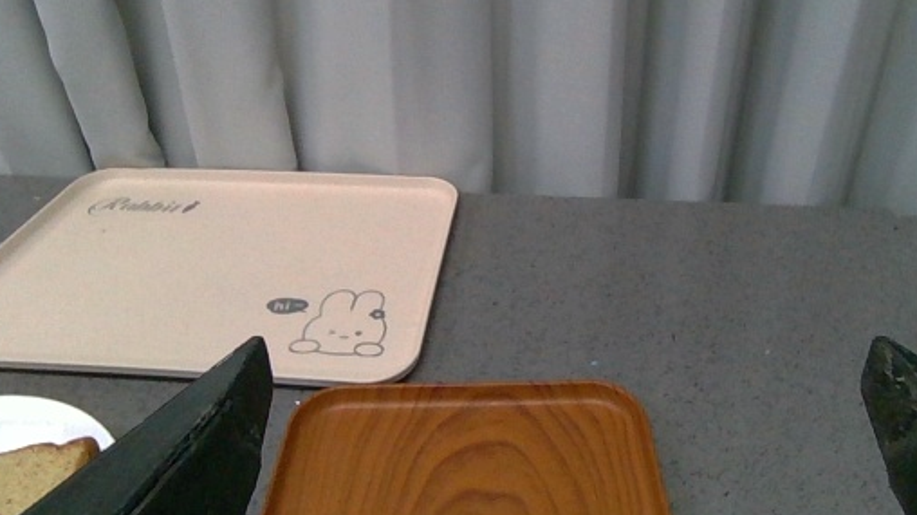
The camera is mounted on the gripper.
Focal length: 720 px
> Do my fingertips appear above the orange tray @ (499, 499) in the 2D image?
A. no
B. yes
B
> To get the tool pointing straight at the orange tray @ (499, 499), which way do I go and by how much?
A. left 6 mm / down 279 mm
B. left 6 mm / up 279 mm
A
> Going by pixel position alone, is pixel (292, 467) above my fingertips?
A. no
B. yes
A
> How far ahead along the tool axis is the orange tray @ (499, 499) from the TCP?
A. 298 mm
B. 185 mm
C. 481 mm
B
